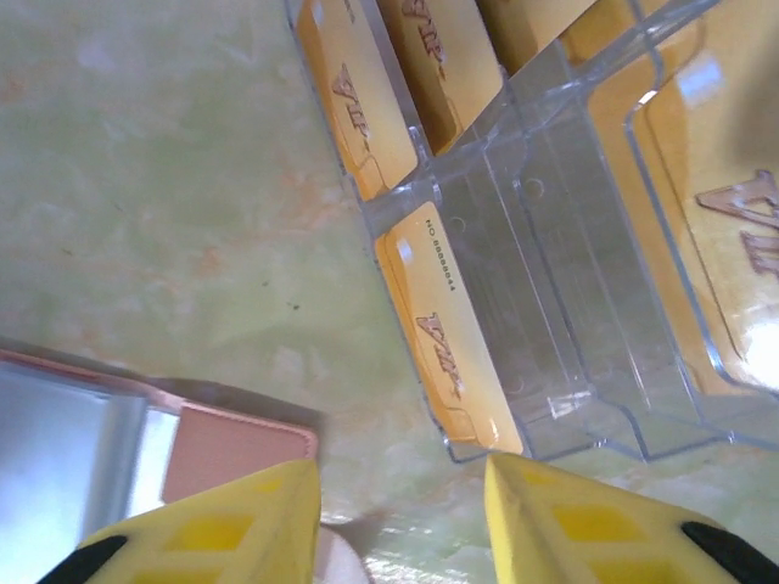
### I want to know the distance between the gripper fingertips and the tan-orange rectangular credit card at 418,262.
91 millimetres

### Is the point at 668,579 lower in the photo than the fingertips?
yes

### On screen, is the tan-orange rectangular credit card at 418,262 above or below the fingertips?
above

